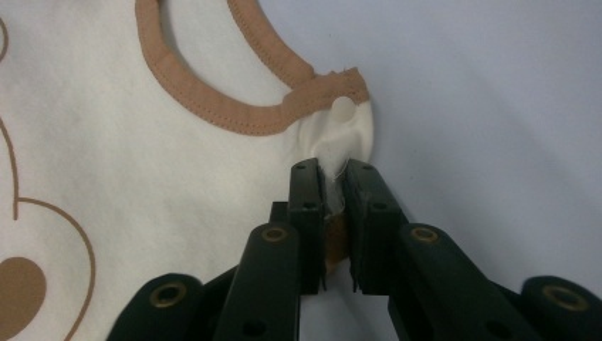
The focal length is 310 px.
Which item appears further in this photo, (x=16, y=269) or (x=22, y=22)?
(x=22, y=22)

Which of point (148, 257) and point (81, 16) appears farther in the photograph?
point (81, 16)

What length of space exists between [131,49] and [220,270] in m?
0.099

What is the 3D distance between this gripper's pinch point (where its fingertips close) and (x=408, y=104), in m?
0.046

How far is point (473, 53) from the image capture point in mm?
123

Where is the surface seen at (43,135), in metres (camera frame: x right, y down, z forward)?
(-0.100, -0.013, 0.119)

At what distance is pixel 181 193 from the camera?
0.111m

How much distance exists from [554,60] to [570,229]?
0.218 feet

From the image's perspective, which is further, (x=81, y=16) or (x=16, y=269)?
(x=81, y=16)

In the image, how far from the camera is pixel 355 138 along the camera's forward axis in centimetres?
9.5

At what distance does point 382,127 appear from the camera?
0.357ft

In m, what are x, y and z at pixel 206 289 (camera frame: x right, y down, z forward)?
(-0.019, 0.024, 0.061)

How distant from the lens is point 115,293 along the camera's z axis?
0.102m

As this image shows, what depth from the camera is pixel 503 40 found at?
0.124 metres

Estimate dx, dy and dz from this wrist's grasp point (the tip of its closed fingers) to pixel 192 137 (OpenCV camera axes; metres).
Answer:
(-0.050, -0.019, 0.004)

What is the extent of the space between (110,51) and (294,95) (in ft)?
0.285

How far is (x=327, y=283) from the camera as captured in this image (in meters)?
0.089

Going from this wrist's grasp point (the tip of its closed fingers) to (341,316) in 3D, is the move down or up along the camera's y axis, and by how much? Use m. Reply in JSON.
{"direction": "down", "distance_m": 0.040}

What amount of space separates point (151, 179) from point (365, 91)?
3.35 inches

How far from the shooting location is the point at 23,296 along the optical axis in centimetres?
10.3

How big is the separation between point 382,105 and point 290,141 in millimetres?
42

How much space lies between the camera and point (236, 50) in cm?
12.7

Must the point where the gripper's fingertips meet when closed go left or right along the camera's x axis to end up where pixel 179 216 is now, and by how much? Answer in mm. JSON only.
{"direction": "left", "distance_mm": 51}

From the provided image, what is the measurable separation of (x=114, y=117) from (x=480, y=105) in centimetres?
14.2

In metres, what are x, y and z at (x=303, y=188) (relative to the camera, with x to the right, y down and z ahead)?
(0.001, 0.005, 0.082)
